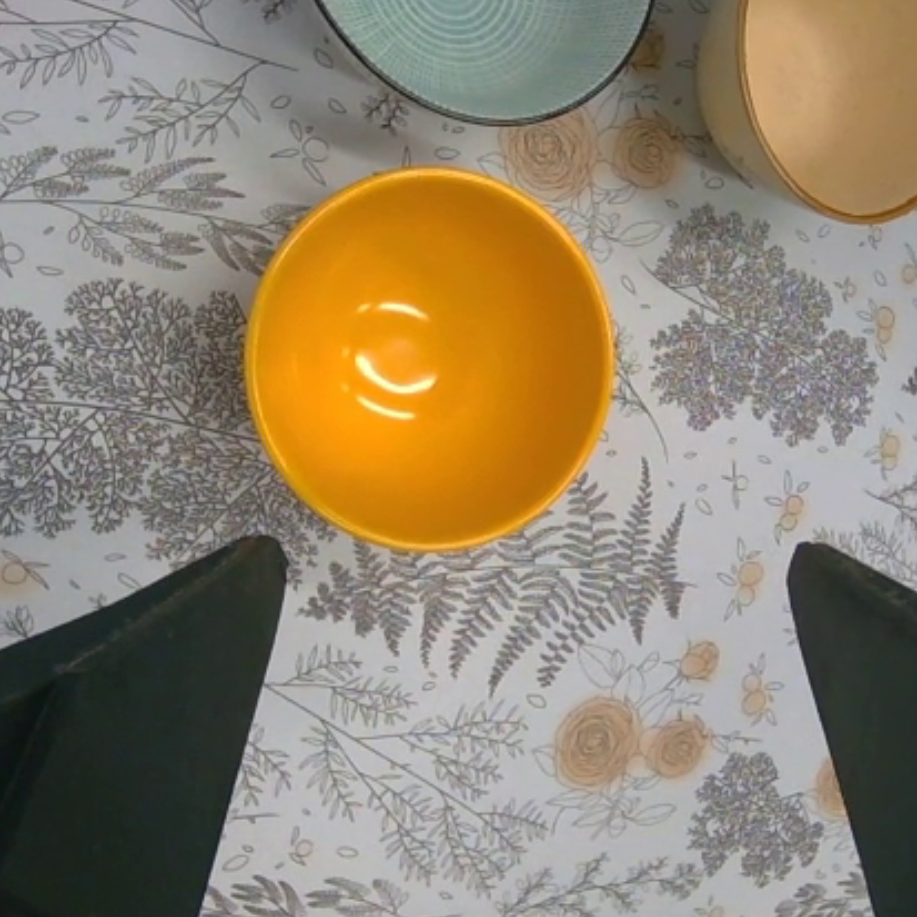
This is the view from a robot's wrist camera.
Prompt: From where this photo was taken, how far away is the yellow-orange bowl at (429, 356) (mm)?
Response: about 286 mm

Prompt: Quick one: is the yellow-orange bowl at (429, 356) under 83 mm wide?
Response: no

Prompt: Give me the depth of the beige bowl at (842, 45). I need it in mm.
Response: about 343 mm

